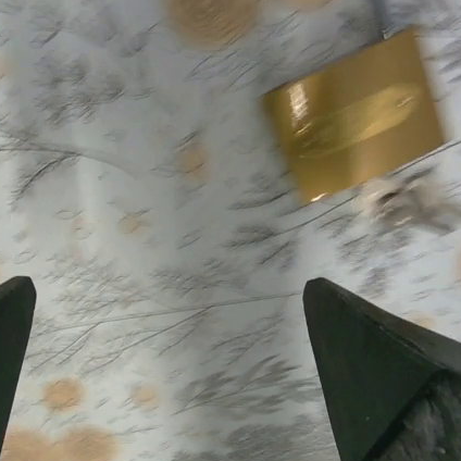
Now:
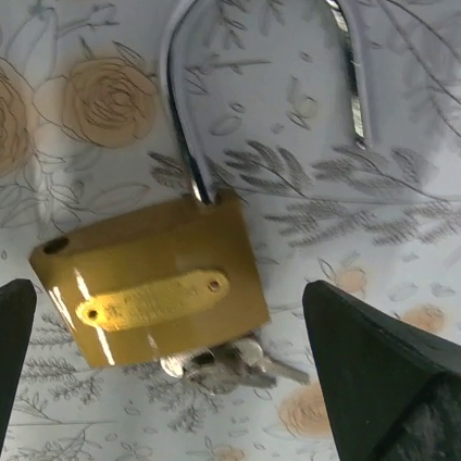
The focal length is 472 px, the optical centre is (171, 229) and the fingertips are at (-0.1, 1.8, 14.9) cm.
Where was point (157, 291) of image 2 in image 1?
[359, 110]
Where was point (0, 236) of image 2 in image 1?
[222, 101]
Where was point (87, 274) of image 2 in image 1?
[310, 96]
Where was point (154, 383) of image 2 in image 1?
[343, 241]
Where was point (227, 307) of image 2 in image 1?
[410, 129]
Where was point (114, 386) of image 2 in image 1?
[308, 249]
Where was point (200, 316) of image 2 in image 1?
[389, 138]
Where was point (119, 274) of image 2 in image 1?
[334, 95]
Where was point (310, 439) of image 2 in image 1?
out of view
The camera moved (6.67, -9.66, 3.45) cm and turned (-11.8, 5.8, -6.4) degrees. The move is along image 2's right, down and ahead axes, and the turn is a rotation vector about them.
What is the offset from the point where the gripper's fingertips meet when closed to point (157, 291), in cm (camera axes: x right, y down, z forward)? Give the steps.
In image 1: (359, 110)
Lens distortion: small
Without the rotation = (359, 110) rotated by (11.8, -5.8, 6.4) degrees = (335, 27)
Shift in y = 27 − 291 = -264 px
Pixels from centre = 27 − 229 = -202 px
Depth = (focal length × move down − pixels from centre × move ahead) / shift = (472 × (-9.66) − (-202) × 3.45) / (-264) = (-4559.52 − (-696.9)) / (-264) = -3862.62 / (-264) = 14.6 cm
Right of the camera = (x − centre x) × depth / focal length = (157 − 171) × 14.6 / 472 = -0.4 cm
Down from the camera = (y − centre y) × depth / focal length = (291 − 229) × 14.6 / 472 = 1.9 cm
Offset = (right, down, depth) − fingertips = (-0.4, 1.9, 14.6) − (-0.1, 1.8, 14.9) = (-0.3, 0.1, -0.3) cm
Would the fingertips close on that exact spot? yes
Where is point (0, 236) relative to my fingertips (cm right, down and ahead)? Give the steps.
In image 1: (222, 101)
Lens distortion: small
Without the rotation = (222, 101) rotated by (11.8, -5.8, 6.4) degrees = (197, -5)
Shift in y = -5 − 236 = -241 px
Pixels from centre = -5 − 229 = -234 px
Depth = (focal length × move down − pixels from centre × move ahead) / shift = (472 × (-9.66) − (-234) × 3.45) / (-241) = (-4559.52 − (-807.3)) / (-241) = -3752.22 / (-241) = 15.6 cm
Right of the camera = (x − centre x) × depth / focal length = (0 − 171) × 15.6 / 472 = -5.7 cm
Down from the camera = (y − centre y) × depth / focal length = (236 − 229) × 15.6 / 472 = 0.2 cm
Offset = (right, down, depth) − fingertips = (-5.7, 0.2, 15.6) − (-0.1, 1.8, 14.9) = (-5.6, -1.6, 0.7) cm
Would the fingertips close on that exact spot? no
